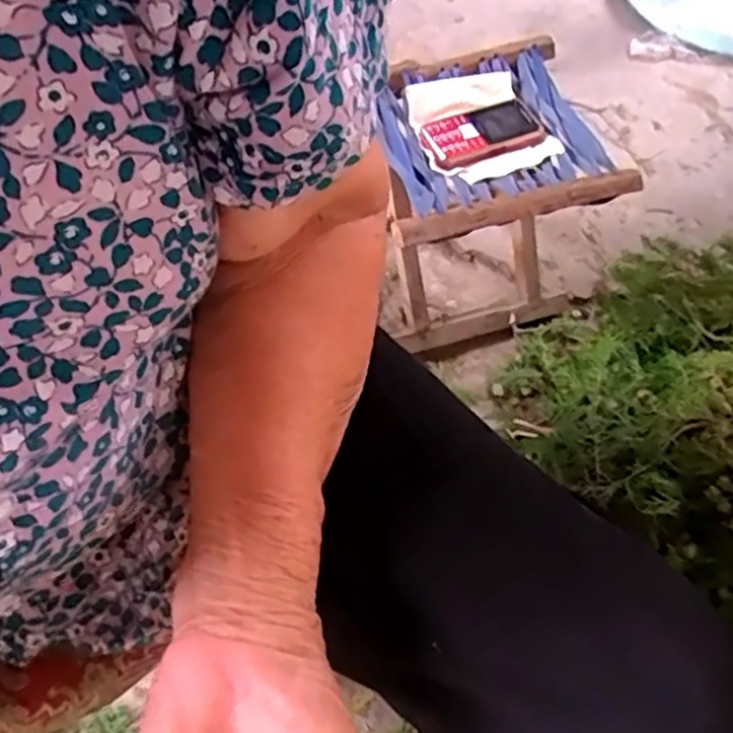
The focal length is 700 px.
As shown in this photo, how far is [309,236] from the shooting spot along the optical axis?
0.303 m

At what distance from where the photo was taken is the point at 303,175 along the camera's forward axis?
244mm

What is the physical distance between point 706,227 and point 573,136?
0.359 metres

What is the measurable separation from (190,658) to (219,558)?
0.037 metres

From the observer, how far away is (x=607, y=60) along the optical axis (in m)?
1.146

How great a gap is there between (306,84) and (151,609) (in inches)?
11.71

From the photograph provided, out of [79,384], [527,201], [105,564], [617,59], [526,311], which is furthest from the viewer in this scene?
[617,59]

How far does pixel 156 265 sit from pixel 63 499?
0.331ft

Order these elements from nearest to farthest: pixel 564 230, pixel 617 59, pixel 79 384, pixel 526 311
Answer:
1. pixel 79 384
2. pixel 526 311
3. pixel 564 230
4. pixel 617 59

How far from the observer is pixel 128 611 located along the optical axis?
15.38 inches

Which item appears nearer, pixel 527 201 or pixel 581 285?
pixel 527 201

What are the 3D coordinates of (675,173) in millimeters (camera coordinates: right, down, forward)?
(453, -283, 1032)

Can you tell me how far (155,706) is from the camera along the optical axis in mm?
254

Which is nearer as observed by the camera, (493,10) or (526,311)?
(526,311)

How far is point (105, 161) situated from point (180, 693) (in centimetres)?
18.7

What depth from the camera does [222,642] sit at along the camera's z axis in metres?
0.261

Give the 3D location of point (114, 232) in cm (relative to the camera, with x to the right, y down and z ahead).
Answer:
(-7.9, -4.2, 21.5)

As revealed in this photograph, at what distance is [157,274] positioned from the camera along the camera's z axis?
235 mm

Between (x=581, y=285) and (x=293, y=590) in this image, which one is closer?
(x=293, y=590)

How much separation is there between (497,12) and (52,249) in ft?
3.971

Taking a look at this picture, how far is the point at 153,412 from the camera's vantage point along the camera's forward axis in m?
0.300

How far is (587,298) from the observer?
0.917 meters

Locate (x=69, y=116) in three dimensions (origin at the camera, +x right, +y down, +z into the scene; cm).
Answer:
(-8.2, -6.9, 19.0)
